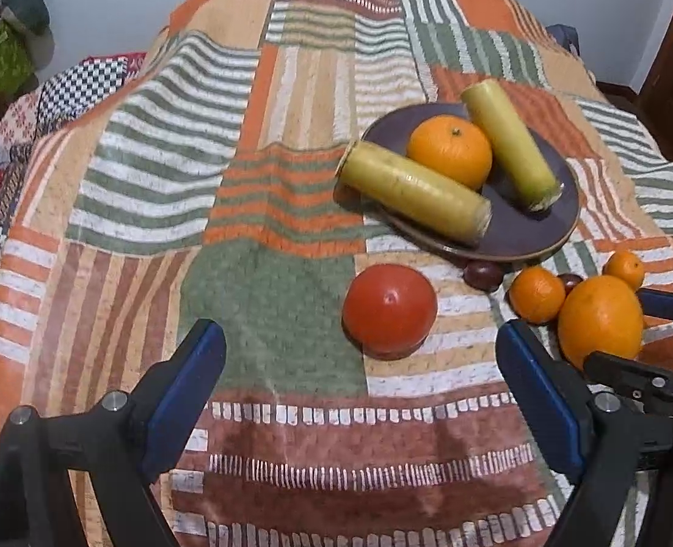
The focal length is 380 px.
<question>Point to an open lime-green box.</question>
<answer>Can't see any open lime-green box.</answer>
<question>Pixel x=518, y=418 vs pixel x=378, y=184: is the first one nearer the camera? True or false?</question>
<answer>True.</answer>
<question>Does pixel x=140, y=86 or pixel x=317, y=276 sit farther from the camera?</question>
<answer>Pixel x=140, y=86.</answer>
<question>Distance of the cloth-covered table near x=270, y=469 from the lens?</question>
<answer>16.7 cm.</answer>
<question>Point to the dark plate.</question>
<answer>x=538, y=219</answer>
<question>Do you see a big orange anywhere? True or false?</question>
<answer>True.</answer>
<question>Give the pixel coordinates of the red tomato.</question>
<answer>x=389, y=310</answer>
